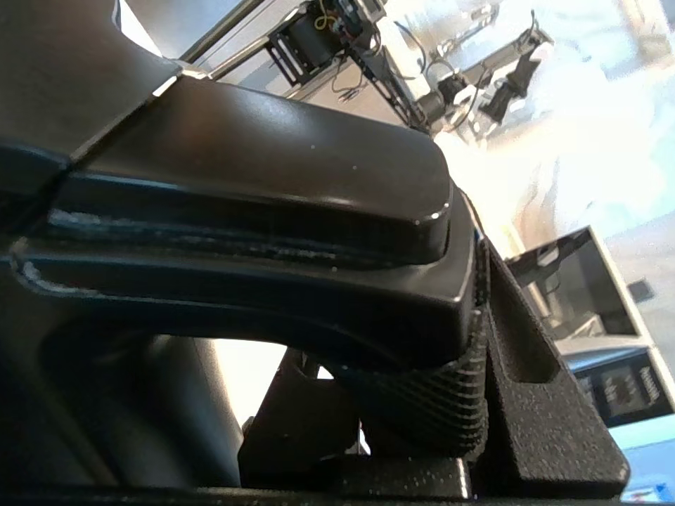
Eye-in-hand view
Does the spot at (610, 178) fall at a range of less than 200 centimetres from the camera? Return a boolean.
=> True
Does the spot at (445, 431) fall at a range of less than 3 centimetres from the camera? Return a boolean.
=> False
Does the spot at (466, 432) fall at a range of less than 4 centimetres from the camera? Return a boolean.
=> False
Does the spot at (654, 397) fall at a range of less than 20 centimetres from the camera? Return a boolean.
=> False
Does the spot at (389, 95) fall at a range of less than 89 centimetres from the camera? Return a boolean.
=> False
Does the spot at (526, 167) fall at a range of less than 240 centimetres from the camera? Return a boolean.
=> True
